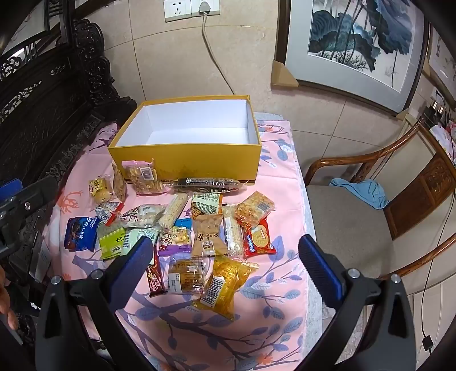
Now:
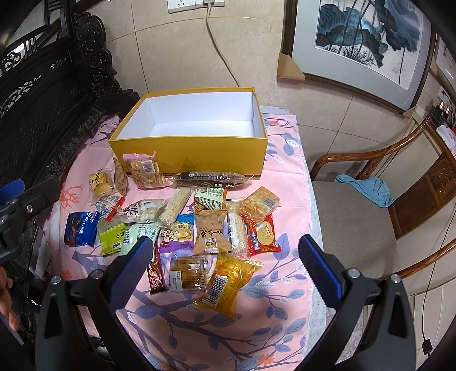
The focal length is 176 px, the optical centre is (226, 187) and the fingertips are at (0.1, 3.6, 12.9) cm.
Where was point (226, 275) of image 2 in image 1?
[223, 276]
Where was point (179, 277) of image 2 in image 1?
[178, 279]
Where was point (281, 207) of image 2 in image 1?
[276, 210]
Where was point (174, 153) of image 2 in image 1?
[172, 160]
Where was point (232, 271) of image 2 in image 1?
[229, 273]
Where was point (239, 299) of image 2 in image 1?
[236, 299]
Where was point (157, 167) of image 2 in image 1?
[155, 174]
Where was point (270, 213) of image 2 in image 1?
[264, 216]
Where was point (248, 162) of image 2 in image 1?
[243, 168]
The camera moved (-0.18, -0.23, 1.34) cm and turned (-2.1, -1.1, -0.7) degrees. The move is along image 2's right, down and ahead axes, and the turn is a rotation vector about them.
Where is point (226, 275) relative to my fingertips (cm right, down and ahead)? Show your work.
In image 1: (223, 276)
Lens distortion: small
Without the rotation = (223, 276) rotated by (2.1, 1.1, 0.7) degrees = (225, 268)
Disparity in y = 268 - 275 = -7 px, too small to triangulate
Depth: about 23.3 cm
Right of the camera: about 0.0 cm
Down from the camera: about 12.8 cm
Offset = (right, down, depth) - fingertips = (0.0, 12.8, 23.3) - (0.1, 3.6, 12.9) = (-0.1, 9.2, 10.4) cm
Between the fingers? no
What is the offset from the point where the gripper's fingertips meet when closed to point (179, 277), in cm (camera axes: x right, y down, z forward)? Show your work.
In image 1: (178, 279)
Lens distortion: too large to triangulate
Depth: about 23.8 cm
Right of the camera: about -7.2 cm
Down from the camera: about 13.9 cm
Offset = (right, down, depth) - fingertips = (-7.2, 13.9, 23.8) - (0.1, 3.6, 12.9) = (-7.3, 10.3, 10.9) cm
Between the fingers? no
